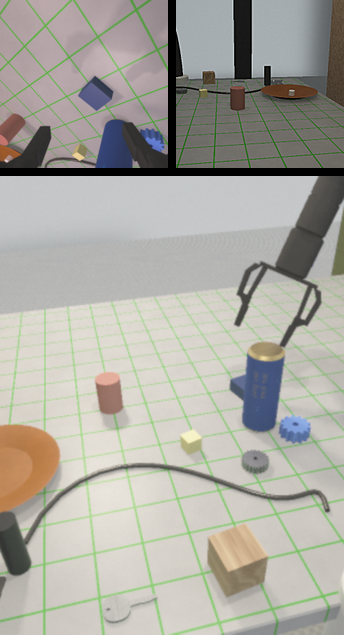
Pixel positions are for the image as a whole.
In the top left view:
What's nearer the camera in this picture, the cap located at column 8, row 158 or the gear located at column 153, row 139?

The gear.

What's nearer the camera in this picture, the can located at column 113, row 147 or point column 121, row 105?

The can located at column 113, row 147.

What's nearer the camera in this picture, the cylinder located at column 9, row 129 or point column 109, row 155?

Point column 109, row 155.

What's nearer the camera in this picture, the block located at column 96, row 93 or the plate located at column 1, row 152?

The block.

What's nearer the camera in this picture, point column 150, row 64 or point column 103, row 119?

Point column 150, row 64.

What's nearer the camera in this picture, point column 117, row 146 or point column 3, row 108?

Point column 117, row 146.

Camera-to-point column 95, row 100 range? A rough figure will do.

Approximately 221 millimetres.

